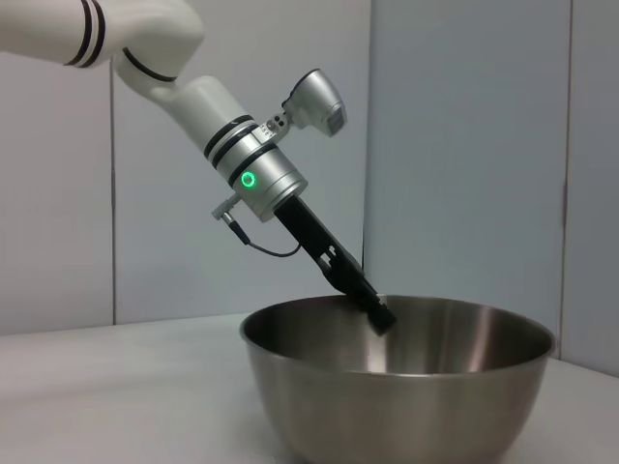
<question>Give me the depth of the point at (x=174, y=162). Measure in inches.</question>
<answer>33.0 in</answer>
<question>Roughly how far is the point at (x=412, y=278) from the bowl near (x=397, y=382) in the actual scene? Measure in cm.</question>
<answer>60.2 cm</answer>
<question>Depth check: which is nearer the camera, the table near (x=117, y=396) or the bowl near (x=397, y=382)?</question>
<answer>the bowl</answer>
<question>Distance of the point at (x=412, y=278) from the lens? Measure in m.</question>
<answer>0.916 m</answer>
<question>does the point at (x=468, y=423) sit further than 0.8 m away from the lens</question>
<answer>no</answer>
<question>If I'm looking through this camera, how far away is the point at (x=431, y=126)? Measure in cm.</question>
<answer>86.6 cm</answer>
